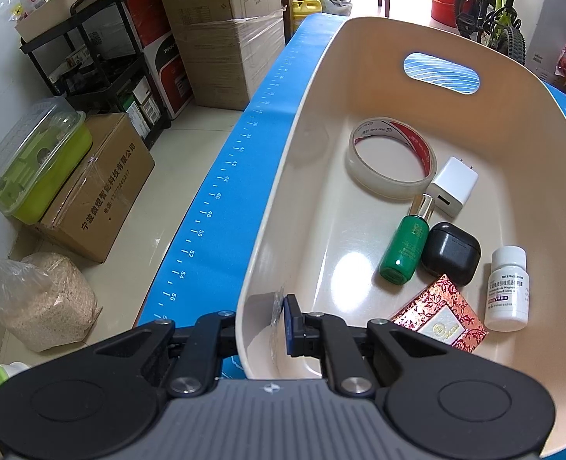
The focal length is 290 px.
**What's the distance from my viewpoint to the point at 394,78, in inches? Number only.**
9.6

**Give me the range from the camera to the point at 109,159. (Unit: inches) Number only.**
26.4

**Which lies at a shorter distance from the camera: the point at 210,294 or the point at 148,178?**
point at 210,294

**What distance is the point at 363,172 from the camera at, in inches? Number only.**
9.5

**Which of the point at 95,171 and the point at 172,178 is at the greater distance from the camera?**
point at 172,178

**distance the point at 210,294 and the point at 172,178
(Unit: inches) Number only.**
28.8

